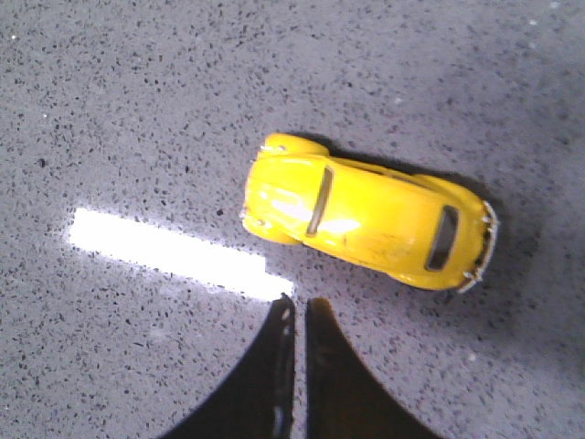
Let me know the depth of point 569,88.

0.198 m.

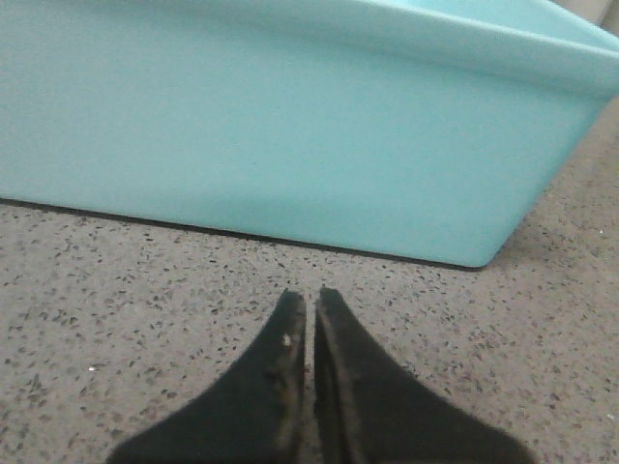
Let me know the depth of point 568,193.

0.309 m.

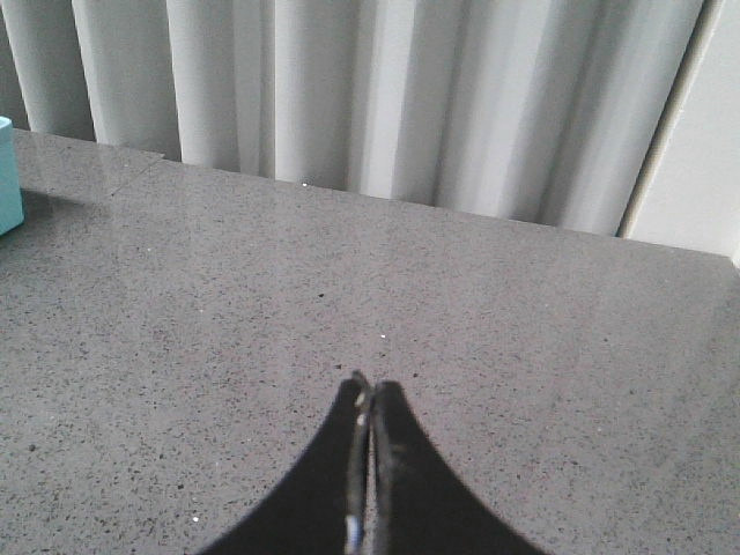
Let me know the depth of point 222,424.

0.384 m.

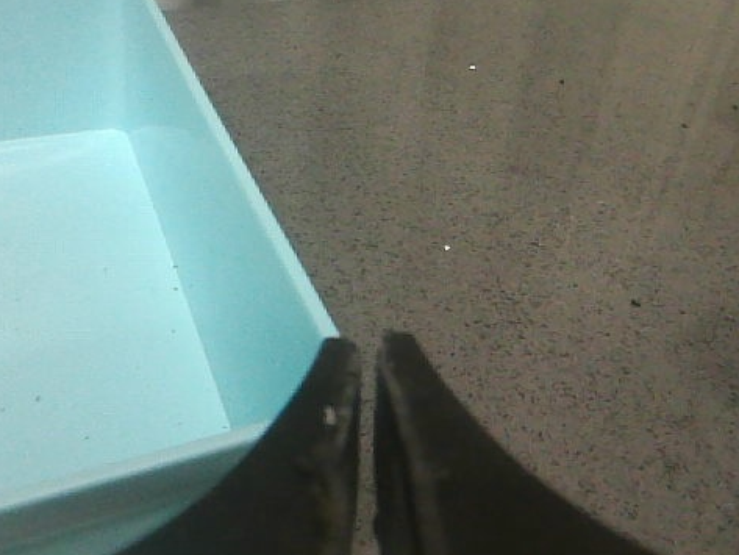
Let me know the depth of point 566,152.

0.489 m.

